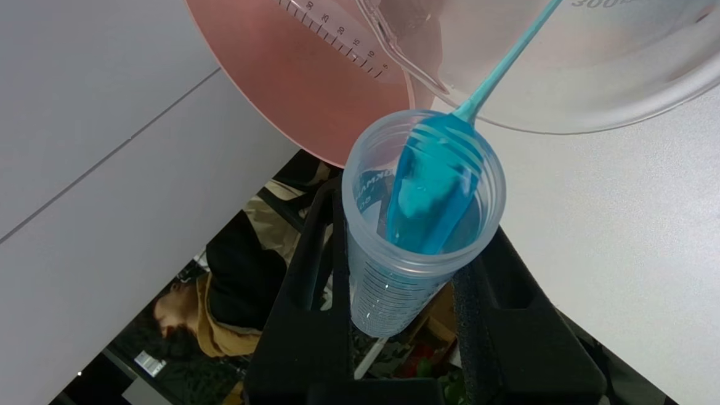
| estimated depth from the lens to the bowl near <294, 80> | 26.1 cm. |
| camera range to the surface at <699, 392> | 32.0 cm. |
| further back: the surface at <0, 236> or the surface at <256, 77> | The surface at <0, 236>. |
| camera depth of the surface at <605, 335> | 34.9 cm. |
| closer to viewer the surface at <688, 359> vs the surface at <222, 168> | The surface at <688, 359>. |
